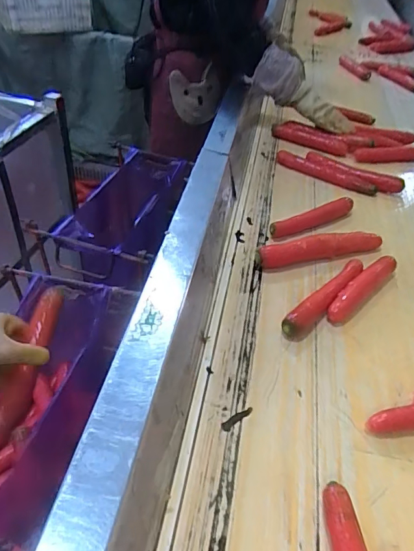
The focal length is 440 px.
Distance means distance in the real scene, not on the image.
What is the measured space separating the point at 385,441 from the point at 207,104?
113.6cm

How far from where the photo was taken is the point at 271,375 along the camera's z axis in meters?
0.606

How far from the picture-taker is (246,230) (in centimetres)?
86.9

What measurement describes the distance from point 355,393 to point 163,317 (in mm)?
288

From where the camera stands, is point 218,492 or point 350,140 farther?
point 350,140

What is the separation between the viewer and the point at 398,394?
0.599 meters

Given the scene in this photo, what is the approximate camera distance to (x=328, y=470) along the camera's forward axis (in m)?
0.512

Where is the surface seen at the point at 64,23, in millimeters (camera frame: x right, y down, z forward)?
(-607, -1077, 1867)

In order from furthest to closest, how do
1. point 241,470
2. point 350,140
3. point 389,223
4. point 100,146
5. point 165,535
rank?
point 100,146
point 350,140
point 389,223
point 241,470
point 165,535

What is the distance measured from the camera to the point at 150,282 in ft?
1.855

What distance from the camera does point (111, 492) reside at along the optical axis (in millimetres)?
365

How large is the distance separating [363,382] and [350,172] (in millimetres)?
592

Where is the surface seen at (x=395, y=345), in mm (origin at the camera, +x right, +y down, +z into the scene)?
(286, 106, 665)

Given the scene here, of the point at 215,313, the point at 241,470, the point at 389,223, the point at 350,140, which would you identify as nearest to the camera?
the point at 241,470

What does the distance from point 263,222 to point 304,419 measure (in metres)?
0.446

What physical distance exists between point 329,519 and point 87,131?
208.9 cm

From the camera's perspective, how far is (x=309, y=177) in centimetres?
105.4

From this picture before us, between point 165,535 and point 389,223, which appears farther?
point 389,223

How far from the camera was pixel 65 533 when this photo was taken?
33.7 centimetres

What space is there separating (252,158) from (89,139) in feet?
4.141

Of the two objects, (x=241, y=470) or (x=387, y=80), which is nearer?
(x=241, y=470)

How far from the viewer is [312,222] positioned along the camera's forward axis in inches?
35.35

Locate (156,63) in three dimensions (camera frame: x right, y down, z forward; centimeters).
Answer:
(-15.5, -65.1, 134.8)
